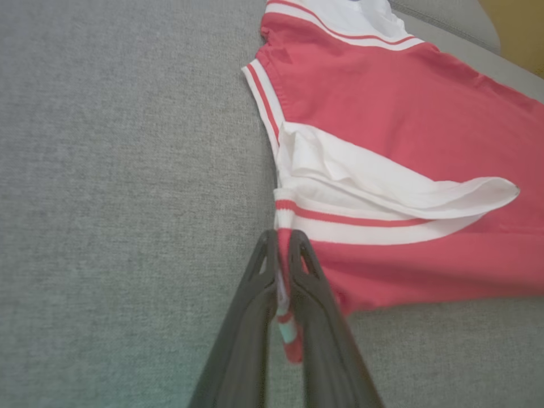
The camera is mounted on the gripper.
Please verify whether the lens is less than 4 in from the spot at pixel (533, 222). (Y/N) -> N
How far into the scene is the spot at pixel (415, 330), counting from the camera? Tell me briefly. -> Its depth is about 5.8 in.
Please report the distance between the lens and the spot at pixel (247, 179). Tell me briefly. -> It's 5.9 in away.
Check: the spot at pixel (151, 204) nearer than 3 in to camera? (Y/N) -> N
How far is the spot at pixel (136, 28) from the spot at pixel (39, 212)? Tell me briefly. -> Roughly 5.1 in.
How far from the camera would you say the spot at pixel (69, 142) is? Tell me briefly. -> The depth is 5.2 in.
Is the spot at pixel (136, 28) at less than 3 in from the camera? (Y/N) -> N
